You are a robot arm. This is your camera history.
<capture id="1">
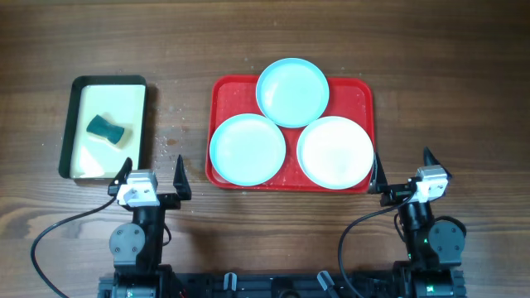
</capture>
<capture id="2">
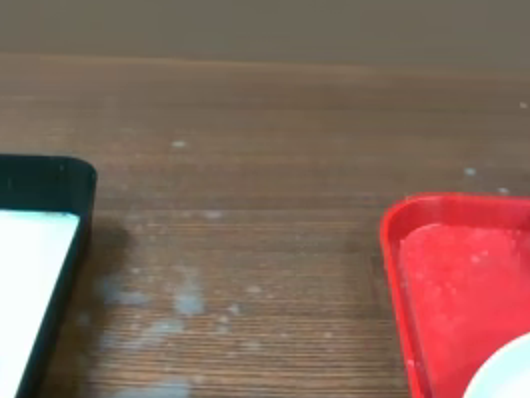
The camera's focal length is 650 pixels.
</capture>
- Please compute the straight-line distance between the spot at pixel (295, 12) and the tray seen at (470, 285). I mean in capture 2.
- Around 12.6 inches.
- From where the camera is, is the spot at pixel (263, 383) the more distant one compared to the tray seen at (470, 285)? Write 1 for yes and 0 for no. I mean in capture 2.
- 0
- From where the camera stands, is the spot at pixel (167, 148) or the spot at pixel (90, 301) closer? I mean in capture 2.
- I'd say the spot at pixel (90, 301).
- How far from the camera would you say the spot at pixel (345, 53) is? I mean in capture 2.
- The spot at pixel (345, 53) sits about 24.2 inches away.
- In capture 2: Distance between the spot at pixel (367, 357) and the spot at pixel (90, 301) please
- Around 5.7 inches, point to point.
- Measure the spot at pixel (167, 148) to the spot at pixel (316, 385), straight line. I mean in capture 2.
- The distance is about 8.9 inches.
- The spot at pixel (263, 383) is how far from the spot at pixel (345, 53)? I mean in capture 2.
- Around 15.2 inches.
